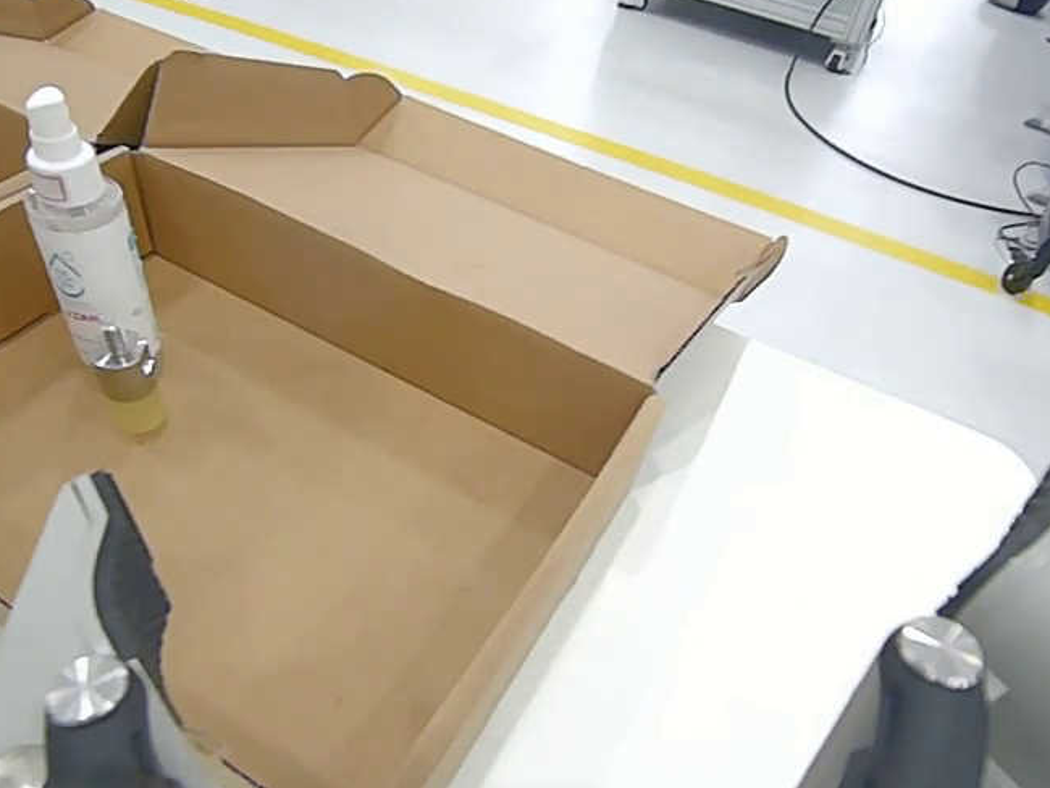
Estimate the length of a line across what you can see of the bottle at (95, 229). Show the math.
True span ≈ 4.1 cm
Edge pixels: (39, 249), (127, 219)
Span in the image = √((127 − 39)² + (249 − 219)²) = 93 px
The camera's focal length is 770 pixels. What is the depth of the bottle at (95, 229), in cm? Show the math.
Distance from the camera = focal length × true span ÷ span in the image = 770 × 4.1 ÷ 93 = 33.9 cm
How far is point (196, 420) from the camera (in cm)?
38.6
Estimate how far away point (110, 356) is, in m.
0.35
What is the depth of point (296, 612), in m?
0.32
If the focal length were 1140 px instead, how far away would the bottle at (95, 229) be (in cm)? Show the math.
Distance from the camera = focal length × true span ÷ span in the image = 1140 × 4.1 ÷ 93 = 50.3 cm
